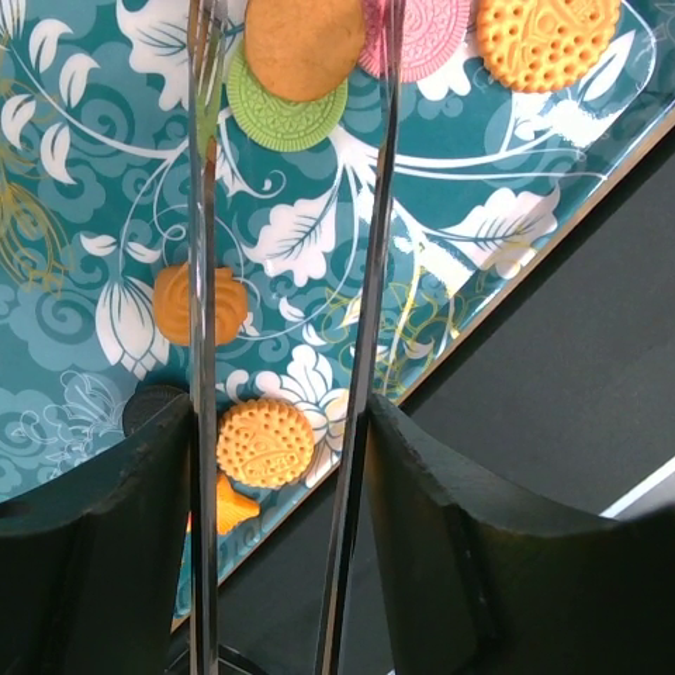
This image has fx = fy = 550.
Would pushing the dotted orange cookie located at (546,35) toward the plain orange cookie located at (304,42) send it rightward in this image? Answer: no
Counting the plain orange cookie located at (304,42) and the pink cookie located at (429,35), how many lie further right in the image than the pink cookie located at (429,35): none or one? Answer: none
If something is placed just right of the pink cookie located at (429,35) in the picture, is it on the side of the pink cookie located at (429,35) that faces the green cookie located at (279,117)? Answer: no
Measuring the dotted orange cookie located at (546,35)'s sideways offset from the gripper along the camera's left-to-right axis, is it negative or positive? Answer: positive
